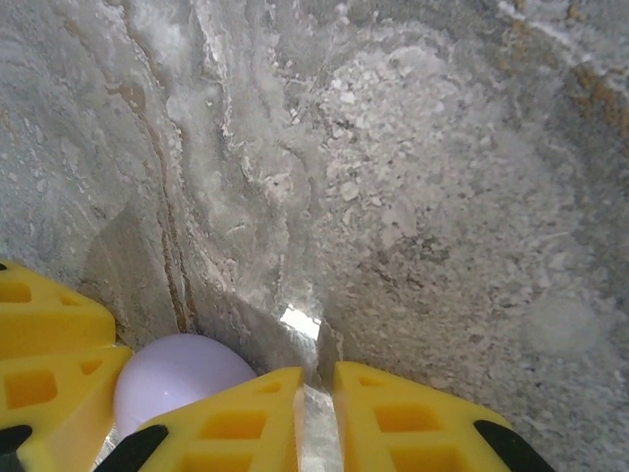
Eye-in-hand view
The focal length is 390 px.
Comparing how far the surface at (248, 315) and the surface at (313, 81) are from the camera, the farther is the surface at (248, 315).
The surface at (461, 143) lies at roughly 7.1 cm from the camera.
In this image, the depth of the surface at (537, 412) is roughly 7.6 cm.
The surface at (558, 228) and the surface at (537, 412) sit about 3.7 cm from each other.
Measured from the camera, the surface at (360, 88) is 7.7 cm away.
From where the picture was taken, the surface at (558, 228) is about 6.7 cm away.
